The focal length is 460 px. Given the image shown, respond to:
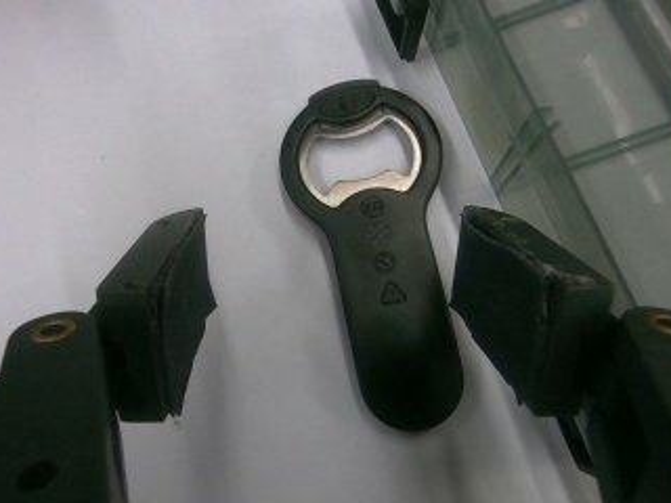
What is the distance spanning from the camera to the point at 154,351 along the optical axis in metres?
0.070

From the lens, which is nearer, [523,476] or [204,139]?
[523,476]

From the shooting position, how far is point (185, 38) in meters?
0.154

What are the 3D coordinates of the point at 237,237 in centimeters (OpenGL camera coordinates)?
(-3.0, 0.4, -13.6)

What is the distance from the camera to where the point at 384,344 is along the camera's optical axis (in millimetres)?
117

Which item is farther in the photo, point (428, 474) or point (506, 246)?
point (428, 474)

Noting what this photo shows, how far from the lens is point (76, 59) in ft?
0.514

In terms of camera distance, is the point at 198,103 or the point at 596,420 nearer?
the point at 596,420

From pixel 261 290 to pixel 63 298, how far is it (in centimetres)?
6.4

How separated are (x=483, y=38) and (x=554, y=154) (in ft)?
0.102

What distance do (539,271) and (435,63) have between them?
3.51 inches

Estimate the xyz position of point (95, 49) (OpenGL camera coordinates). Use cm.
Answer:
(-8.6, 7.3, -15.7)

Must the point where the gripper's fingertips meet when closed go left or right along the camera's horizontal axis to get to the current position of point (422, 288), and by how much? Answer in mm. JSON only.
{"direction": "right", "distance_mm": 23}

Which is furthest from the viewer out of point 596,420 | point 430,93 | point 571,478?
point 430,93

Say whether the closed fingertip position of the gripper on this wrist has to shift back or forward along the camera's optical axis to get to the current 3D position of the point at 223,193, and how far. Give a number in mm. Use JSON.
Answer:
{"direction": "forward", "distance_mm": 27}

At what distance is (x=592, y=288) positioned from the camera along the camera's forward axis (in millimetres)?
71

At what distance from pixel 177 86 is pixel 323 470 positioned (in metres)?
0.128

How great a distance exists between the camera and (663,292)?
122mm

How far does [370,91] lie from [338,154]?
0.020 meters

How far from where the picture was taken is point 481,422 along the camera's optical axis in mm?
120

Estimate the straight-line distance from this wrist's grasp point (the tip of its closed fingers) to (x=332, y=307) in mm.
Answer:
19

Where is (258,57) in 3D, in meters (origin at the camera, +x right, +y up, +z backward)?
(-0.026, 0.064, -0.149)

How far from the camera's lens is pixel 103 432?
5.1 cm

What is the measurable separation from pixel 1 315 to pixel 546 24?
193 millimetres

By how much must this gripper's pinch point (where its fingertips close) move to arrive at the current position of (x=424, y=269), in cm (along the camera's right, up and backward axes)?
(2.3, 0.2, -0.8)

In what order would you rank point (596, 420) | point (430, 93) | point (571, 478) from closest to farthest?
point (596, 420) → point (571, 478) → point (430, 93)

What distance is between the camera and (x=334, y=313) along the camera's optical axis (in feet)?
0.423
